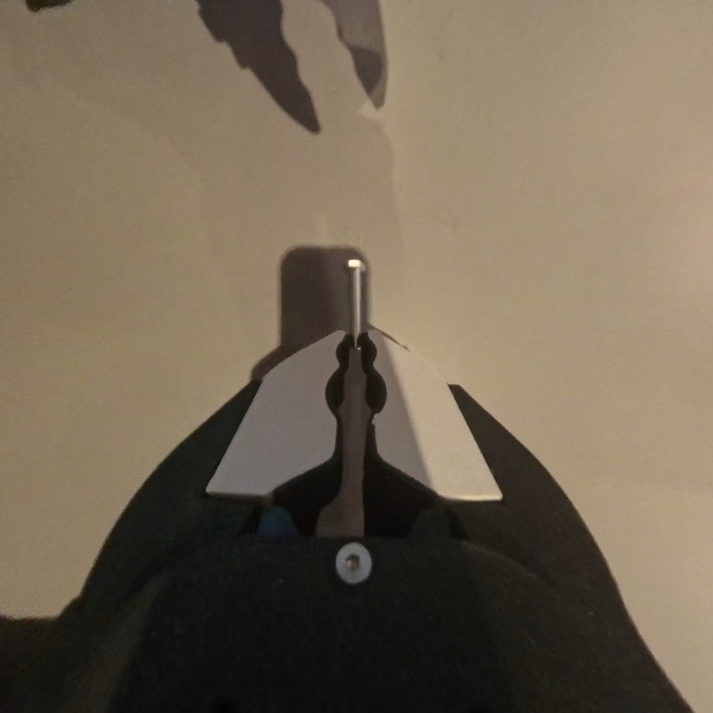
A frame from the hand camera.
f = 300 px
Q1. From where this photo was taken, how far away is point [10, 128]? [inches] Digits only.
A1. 6.5

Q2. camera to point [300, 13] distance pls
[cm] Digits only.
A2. 16.9

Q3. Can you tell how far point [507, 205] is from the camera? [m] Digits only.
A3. 0.168

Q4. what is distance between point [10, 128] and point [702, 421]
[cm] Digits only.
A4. 41.6

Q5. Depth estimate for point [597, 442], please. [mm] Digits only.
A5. 165

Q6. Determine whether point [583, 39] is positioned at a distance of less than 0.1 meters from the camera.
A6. No

